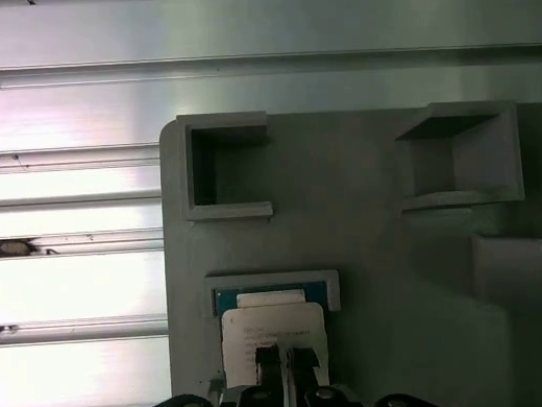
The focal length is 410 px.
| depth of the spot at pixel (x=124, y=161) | 193 mm |
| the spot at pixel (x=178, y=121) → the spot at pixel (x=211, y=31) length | 70 mm |
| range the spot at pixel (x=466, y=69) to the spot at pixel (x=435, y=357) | 137 mm |
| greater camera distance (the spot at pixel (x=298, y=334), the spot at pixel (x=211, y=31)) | the spot at pixel (x=211, y=31) |
